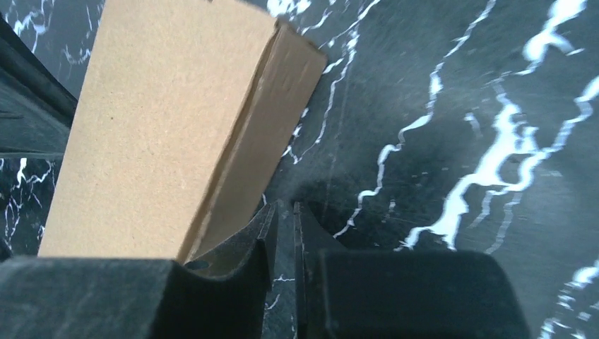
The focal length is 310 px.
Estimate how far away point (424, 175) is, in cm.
13.9
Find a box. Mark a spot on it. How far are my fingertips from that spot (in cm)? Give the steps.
Where the fingertips would meet: at (283, 209), depth ~ 14.9 cm
Box: at (205, 70), depth ~ 12.1 cm
Ahead = object depth - fingertip depth = 12.1 - 14.9 = -2.8 cm
Right of the fingertips ~ -3.0 cm
Down from the fingertips ~ -5.8 cm
Distance = sqrt(ahead**2 + right**2 + down**2) = sqrt((-2.8)**2 + (-3.0)**2 + (-5.8)**2) = 7.1 cm
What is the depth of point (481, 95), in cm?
12.7
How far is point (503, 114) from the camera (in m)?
0.125
